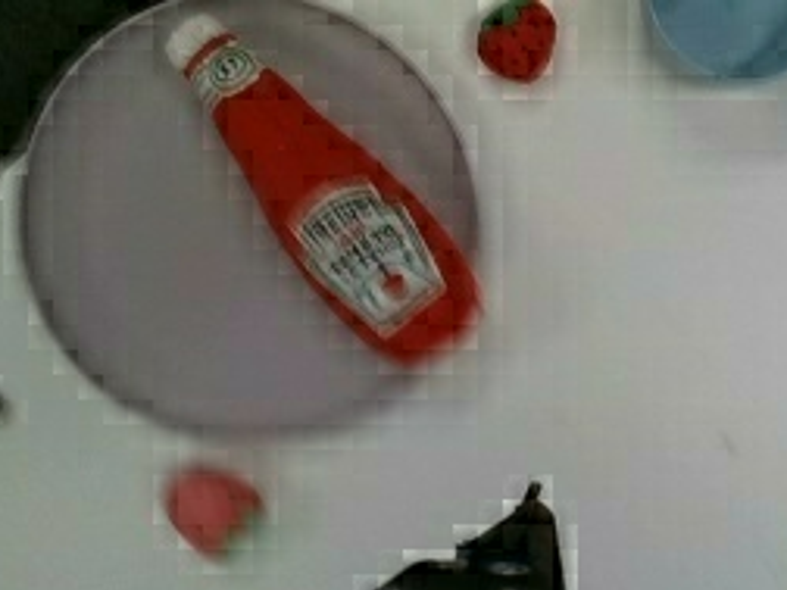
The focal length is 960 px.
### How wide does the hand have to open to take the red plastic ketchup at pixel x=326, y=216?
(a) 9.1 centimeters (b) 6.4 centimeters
b

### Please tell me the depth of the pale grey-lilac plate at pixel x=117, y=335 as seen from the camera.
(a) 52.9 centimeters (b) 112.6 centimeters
a

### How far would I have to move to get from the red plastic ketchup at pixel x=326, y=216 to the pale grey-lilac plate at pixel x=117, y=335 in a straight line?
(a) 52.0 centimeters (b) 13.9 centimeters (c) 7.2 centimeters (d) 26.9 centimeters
b

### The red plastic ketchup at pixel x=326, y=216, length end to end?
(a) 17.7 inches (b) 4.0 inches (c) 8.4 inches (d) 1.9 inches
c

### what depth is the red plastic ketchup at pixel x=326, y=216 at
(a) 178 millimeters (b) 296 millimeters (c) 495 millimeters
c

